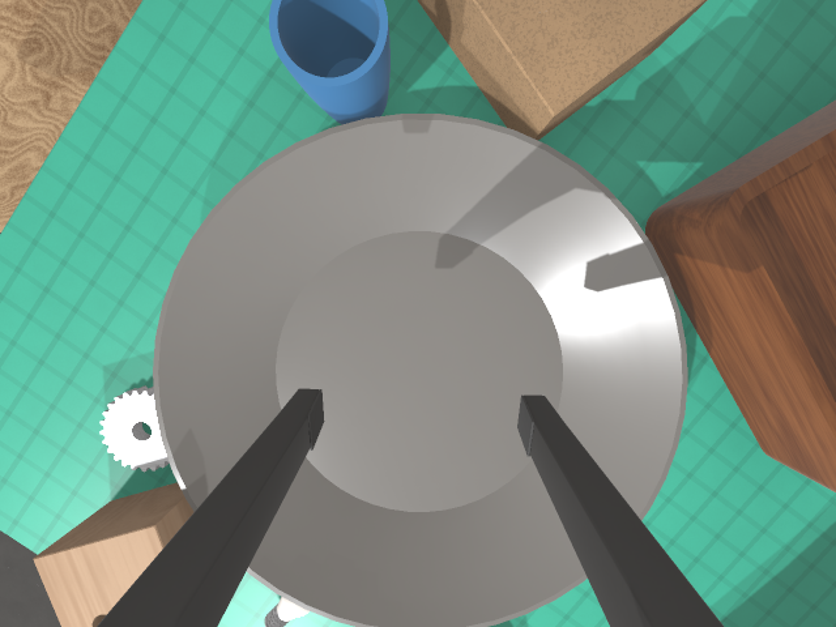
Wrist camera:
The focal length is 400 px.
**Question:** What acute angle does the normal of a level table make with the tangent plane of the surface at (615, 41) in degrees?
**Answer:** Approx. 90 deg

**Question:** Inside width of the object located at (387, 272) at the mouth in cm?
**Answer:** Approx. 26 cm

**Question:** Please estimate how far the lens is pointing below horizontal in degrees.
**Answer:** Approx. 84 deg

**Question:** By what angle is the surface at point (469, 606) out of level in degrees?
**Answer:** Approx. 33 deg

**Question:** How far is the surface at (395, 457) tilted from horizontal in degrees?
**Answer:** Approx. 0 deg

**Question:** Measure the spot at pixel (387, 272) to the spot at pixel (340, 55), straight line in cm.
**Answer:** Approx. 11 cm

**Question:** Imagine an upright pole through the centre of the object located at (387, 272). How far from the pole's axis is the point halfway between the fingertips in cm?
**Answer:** Approx. 1 cm

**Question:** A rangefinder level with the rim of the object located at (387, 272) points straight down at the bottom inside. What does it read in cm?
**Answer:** Approx. 3 cm

